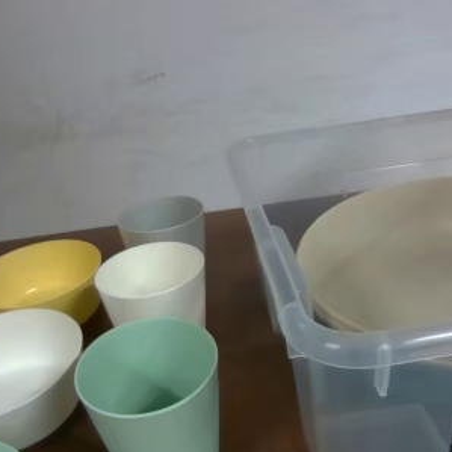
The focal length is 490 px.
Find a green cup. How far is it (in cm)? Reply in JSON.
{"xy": [147, 372], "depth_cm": 29.5}
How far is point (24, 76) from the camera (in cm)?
52.8
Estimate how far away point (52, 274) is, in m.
0.484
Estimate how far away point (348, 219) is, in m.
0.399
